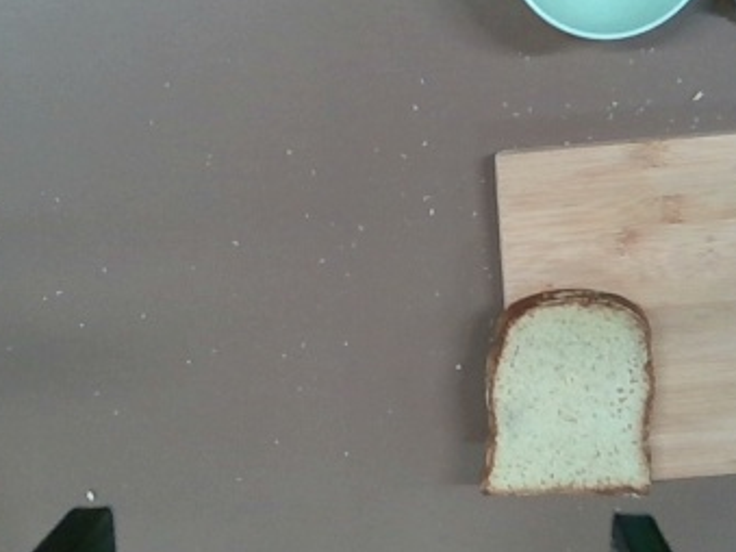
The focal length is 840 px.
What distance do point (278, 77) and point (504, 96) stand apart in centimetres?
14.3

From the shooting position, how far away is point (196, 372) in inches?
23.41

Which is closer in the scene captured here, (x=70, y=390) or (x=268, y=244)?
(x=268, y=244)

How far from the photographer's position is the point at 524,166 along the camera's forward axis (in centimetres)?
52.2

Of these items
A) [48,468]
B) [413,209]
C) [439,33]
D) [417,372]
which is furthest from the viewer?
[48,468]

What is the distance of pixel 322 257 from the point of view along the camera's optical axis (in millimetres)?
564

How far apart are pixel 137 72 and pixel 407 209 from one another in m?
0.191

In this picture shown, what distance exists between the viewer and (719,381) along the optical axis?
55.7 centimetres

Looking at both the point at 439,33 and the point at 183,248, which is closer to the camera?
the point at 439,33

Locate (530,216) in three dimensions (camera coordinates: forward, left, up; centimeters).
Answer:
(53.1, -10.4, 3.8)

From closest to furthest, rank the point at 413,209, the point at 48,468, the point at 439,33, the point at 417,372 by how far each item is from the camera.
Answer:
the point at 439,33
the point at 413,209
the point at 417,372
the point at 48,468

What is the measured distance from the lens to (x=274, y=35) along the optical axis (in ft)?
1.712

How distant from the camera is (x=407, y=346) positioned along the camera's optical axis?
580 mm

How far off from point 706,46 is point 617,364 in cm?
20.9

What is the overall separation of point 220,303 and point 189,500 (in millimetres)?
154

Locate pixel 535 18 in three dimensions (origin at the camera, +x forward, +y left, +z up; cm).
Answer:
(50.8, -10.4, 16.0)

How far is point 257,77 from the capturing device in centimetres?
53.0

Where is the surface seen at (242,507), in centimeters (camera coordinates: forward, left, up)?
(62.5, 9.0, -16.6)

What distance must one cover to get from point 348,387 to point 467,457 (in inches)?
3.92

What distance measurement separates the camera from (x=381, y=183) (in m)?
0.546

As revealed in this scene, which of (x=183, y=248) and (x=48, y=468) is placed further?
(x=48, y=468)

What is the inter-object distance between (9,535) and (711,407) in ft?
1.681

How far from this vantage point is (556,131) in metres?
0.528
